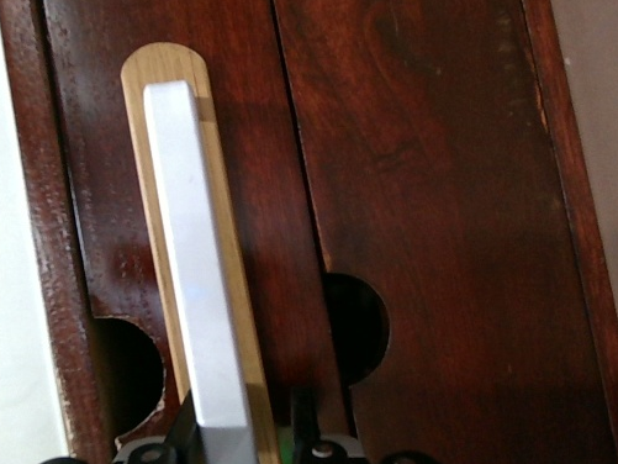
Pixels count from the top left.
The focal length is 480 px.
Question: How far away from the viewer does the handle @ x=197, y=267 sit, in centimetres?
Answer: 13.2

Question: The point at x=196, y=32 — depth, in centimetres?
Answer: 16.5

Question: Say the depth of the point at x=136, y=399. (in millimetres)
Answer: 159

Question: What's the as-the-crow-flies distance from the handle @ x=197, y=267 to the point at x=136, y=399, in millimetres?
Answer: 61

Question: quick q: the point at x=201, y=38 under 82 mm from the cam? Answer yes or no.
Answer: no

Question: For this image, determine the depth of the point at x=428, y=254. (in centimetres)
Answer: 17.5

